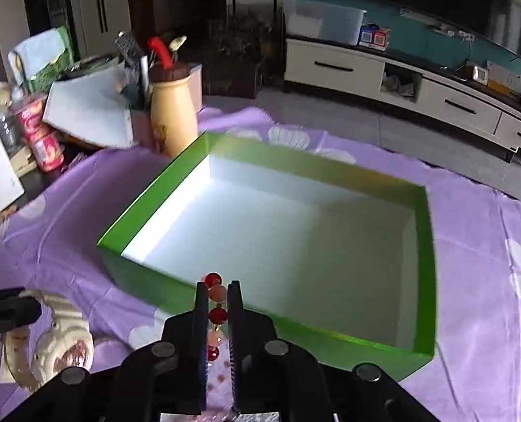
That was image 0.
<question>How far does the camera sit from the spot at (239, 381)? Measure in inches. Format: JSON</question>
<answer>{"value_in": 2.8}</answer>
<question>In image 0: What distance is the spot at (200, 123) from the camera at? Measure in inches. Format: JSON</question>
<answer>{"value_in": 20.7}</answer>
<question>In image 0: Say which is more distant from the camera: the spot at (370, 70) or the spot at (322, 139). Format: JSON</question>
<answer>{"value": "spot at (370, 70)"}</answer>
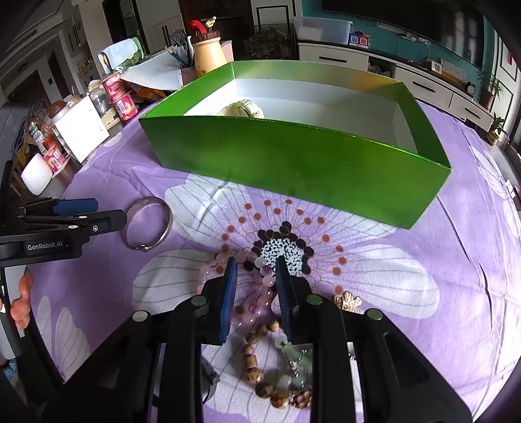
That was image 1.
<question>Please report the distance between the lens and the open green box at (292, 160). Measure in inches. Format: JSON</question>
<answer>{"value_in": 5.5}</answer>
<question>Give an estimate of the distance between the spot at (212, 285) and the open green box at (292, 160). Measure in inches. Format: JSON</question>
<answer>{"value_in": 3.9}</answer>
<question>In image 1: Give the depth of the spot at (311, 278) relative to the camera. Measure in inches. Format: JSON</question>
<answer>{"value_in": 5.2}</answer>
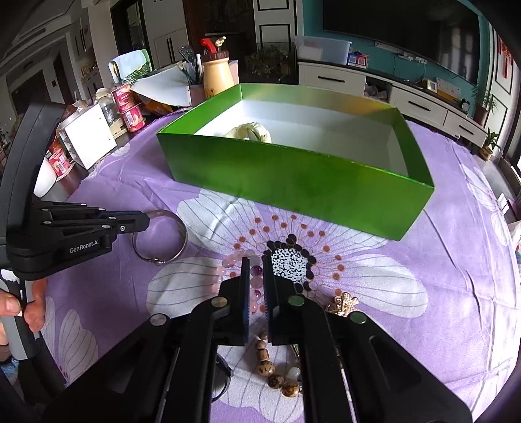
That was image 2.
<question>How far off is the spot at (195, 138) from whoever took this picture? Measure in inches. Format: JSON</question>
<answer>{"value_in": 6.9}</answer>
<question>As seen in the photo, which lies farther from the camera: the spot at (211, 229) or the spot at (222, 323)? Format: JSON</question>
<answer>{"value": "spot at (211, 229)"}</answer>
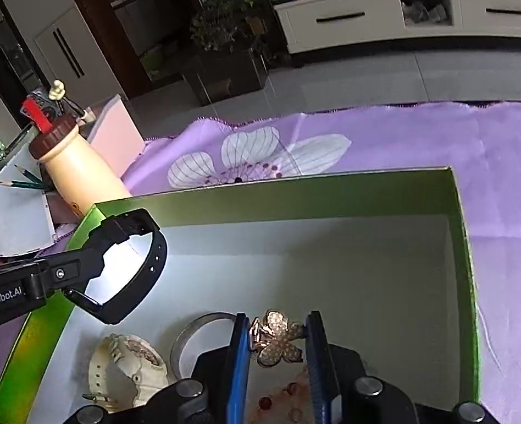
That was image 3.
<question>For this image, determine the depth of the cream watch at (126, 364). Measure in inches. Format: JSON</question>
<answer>{"value_in": 7.3}</answer>
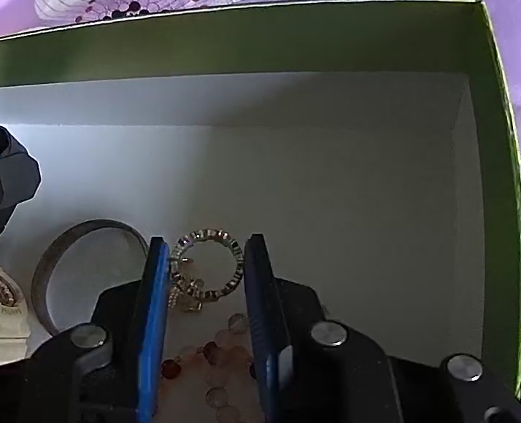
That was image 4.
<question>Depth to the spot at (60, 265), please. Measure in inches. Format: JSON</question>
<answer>{"value_in": 7.8}</answer>
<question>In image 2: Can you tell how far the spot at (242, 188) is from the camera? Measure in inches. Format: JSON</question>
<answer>{"value_in": 8.0}</answer>
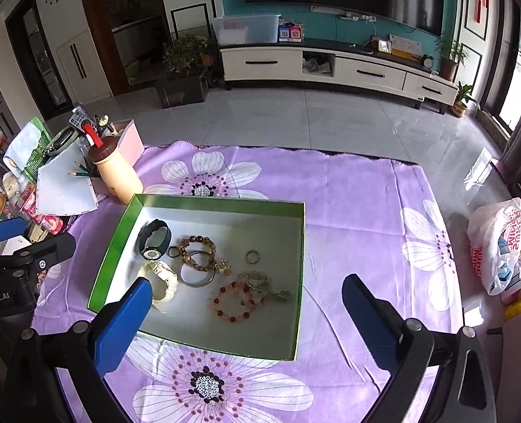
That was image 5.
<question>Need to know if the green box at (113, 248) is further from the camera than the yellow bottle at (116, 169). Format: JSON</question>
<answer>{"value": false}</answer>
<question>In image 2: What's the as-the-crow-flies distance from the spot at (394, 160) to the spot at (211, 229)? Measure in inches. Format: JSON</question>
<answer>{"value_in": 9.9}</answer>
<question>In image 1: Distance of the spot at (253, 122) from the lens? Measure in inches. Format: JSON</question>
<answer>{"value_in": 4.9}</answer>
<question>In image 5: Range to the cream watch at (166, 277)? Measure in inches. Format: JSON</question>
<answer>{"value_in": 11.6}</answer>
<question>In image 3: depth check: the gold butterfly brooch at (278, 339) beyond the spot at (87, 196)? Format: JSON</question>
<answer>{"value": false}</answer>
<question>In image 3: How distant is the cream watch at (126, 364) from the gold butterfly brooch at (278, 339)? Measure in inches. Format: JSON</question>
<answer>{"value_in": 4.8}</answer>
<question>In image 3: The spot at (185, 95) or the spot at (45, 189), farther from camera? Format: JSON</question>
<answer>{"value": "spot at (185, 95)"}</answer>
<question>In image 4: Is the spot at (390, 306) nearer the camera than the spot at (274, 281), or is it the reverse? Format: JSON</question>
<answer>{"value": "spot at (274, 281)"}</answer>
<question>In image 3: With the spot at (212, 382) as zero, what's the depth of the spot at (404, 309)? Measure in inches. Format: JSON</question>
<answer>{"value_in": 4.1}</answer>
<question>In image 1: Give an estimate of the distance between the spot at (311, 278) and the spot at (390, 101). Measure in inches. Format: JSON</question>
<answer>{"value_in": 10.8}</answer>
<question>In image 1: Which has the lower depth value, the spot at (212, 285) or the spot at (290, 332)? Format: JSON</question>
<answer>{"value": "spot at (290, 332)"}</answer>
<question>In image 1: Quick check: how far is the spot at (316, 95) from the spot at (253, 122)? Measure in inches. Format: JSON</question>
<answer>{"value_in": 8.2}</answer>
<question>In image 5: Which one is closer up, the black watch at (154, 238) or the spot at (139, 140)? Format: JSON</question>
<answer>{"value": "black watch at (154, 238)"}</answer>
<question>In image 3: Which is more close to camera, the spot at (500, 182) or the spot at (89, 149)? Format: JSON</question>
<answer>{"value": "spot at (500, 182)"}</answer>
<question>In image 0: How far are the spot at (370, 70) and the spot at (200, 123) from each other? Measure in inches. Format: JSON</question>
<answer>{"value_in": 57.0}</answer>
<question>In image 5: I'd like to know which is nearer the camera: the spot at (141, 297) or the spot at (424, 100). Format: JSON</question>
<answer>{"value": "spot at (141, 297)"}</answer>
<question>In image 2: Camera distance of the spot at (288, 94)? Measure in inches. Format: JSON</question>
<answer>{"value_in": 11.5}</answer>
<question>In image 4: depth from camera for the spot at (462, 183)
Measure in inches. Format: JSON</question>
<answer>{"value_in": 6.4}</answer>
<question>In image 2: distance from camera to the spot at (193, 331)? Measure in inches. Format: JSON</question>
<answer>{"value_in": 2.4}</answer>
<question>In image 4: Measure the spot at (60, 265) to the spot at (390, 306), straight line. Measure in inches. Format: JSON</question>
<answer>{"value_in": 5.8}</answer>
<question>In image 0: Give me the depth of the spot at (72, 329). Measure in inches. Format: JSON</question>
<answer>{"value_in": 4.9}</answer>
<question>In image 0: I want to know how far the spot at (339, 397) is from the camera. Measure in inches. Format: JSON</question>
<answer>{"value_in": 2.6}</answer>
